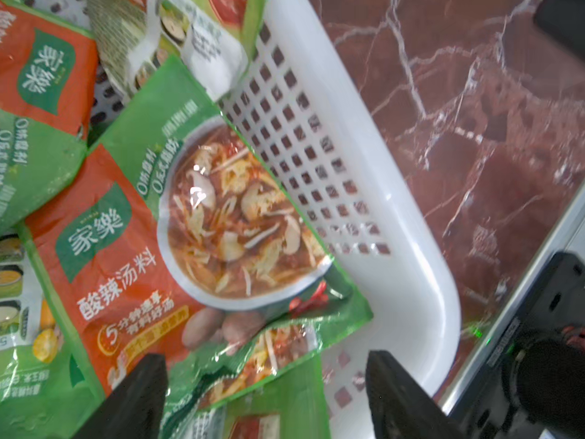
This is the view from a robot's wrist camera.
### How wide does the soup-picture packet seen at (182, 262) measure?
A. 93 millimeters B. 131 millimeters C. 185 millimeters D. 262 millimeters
B

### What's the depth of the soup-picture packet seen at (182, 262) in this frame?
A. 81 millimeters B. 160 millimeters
B

